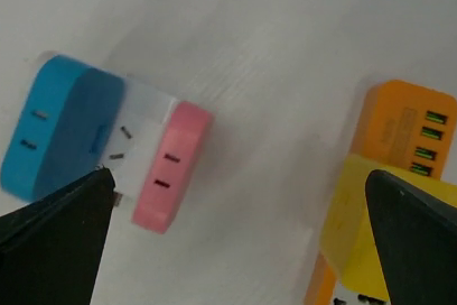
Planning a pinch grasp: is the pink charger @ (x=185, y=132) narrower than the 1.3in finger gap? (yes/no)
yes

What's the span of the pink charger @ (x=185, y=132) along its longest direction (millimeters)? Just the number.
62

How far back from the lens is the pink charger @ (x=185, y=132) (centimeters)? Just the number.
20.2

